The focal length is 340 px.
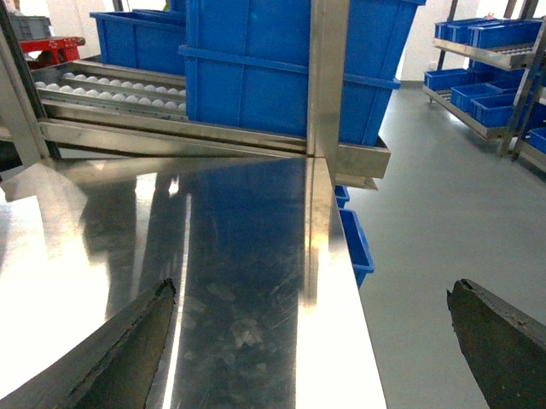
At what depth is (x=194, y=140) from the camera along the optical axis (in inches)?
30.41

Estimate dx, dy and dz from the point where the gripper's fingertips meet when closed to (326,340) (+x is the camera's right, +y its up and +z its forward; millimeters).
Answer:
(37, -101, 229)

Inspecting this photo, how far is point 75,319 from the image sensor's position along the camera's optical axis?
1.158ft

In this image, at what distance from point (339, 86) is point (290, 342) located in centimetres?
50.6

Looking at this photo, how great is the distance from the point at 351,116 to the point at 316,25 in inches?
8.92

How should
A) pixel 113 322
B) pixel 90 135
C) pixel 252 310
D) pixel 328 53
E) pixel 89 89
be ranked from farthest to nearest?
1. pixel 89 89
2. pixel 90 135
3. pixel 328 53
4. pixel 252 310
5. pixel 113 322

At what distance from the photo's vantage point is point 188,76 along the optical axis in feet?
2.480

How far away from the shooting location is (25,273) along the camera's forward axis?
0.419 metres

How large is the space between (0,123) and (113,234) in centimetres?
54.5

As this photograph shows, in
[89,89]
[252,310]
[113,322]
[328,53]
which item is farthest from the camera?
[89,89]

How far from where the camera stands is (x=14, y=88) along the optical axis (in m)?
0.675

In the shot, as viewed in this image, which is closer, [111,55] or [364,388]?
[364,388]

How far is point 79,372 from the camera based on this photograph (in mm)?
67

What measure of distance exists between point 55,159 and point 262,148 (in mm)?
455

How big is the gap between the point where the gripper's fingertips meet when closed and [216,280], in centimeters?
32.1

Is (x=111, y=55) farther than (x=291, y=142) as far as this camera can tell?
Yes

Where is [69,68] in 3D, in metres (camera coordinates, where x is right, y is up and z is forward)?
(-0.674, 0.466, 1.091)

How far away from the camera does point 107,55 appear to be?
3.783ft

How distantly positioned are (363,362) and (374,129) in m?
0.596

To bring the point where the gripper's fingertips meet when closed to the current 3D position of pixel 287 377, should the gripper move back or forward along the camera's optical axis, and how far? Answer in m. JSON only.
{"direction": "forward", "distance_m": 0.194}

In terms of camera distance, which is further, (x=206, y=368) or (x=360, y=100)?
(x=360, y=100)

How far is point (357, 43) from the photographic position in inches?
27.35

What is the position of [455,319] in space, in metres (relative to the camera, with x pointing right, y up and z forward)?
(0.049, -0.030, 0.095)

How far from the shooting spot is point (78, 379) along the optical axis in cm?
6.5

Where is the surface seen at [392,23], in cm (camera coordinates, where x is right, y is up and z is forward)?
(22.5, 37.7, 67.3)

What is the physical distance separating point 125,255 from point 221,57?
479mm

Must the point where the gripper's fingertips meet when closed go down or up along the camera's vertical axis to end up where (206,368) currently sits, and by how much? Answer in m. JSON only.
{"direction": "down", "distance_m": 0.117}
